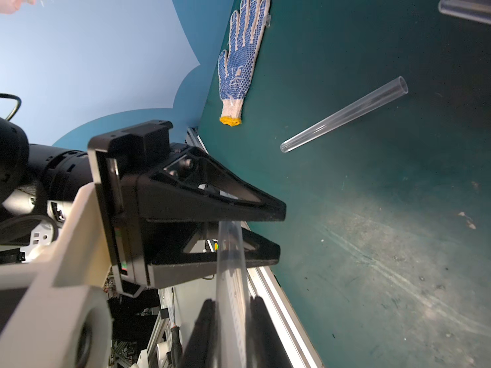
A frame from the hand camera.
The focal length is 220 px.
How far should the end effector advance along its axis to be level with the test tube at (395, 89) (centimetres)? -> approximately 15.5 cm
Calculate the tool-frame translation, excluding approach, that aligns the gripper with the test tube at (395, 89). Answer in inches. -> 5.8 in to the right and 2.8 in up
